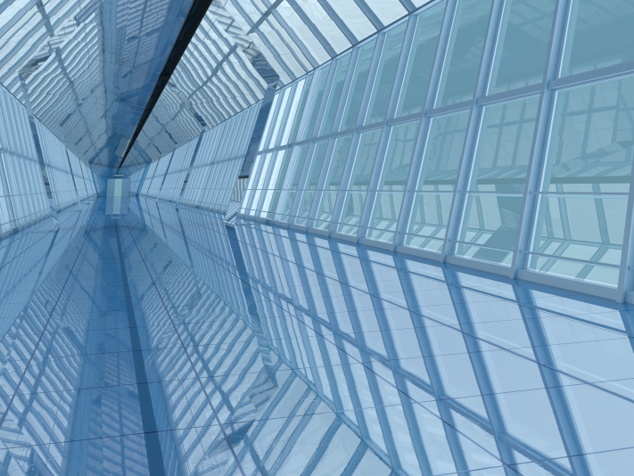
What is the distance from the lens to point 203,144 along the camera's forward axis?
136 feet

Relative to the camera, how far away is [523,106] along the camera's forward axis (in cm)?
3682

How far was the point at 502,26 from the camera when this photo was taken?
123 feet

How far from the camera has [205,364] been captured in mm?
5448

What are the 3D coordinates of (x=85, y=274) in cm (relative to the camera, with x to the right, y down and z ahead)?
(-304, 42, 1087)

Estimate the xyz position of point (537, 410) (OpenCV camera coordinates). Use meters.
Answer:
(1.09, 0.80, 4.20)

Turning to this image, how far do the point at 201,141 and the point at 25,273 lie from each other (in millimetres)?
30812

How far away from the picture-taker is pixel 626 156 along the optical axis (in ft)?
134

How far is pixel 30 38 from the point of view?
1548 centimetres

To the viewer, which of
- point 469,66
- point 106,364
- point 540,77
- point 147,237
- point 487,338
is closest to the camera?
point 106,364

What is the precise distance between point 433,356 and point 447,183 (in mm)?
28160

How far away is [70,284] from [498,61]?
3056 cm

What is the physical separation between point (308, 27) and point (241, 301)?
761 centimetres

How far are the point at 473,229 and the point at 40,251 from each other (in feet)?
73.4

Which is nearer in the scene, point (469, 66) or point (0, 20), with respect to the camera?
point (0, 20)

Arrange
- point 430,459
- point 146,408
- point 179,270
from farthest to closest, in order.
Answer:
point 179,270
point 146,408
point 430,459

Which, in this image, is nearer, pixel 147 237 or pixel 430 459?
pixel 430 459

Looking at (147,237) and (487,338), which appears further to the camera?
(147,237)

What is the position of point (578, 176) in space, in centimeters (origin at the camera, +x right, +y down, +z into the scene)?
(1303, -284, 3861)

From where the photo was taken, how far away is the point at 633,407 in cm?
419

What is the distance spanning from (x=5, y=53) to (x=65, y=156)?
2230 cm

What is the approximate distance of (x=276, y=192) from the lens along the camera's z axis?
130 feet

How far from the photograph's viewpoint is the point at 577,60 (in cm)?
3961
